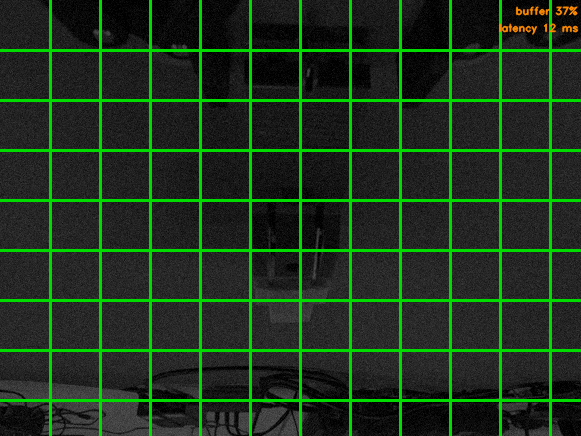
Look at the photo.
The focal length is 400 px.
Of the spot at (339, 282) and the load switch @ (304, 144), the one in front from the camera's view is the load switch @ (304, 144).
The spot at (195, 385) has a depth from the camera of 574 millimetres.
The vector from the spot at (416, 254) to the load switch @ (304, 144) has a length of 160 millimetres.
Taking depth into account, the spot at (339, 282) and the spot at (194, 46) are 231 millimetres apart.
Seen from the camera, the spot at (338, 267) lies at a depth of 291 millimetres.
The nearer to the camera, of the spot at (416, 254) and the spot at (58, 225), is the spot at (58, 225).
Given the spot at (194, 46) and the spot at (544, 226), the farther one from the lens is the spot at (544, 226).
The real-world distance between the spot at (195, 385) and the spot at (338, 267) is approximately 393 millimetres.
